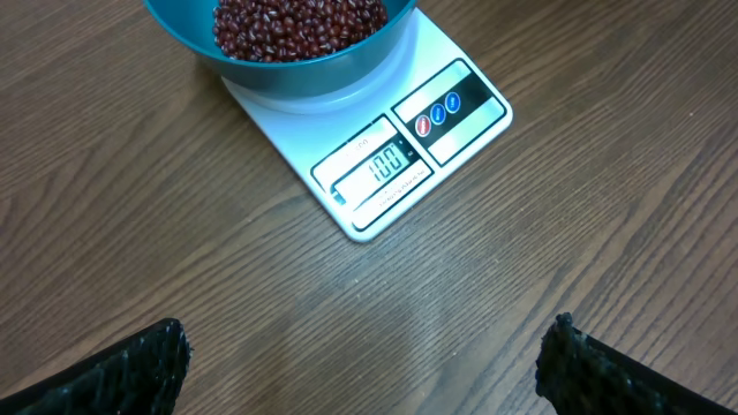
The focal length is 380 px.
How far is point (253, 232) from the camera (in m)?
0.27
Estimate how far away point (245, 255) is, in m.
0.26
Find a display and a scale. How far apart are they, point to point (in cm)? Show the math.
Display: pixel (388, 161), depth ≈ 26.0 cm
Scale: pixel (373, 140), depth ≈ 26.1 cm
Gap in the image plane ≈ 1.9 cm
Depth gap = 26.1 − 26.0 = 0.1 cm
Total distance = √(gap in the image plane² + depth gap²) = √(1.9² + 0.1²) = 1.9 cm
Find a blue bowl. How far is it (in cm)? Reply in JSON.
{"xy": [308, 78], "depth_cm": 20.1}
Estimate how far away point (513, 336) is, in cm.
24.8
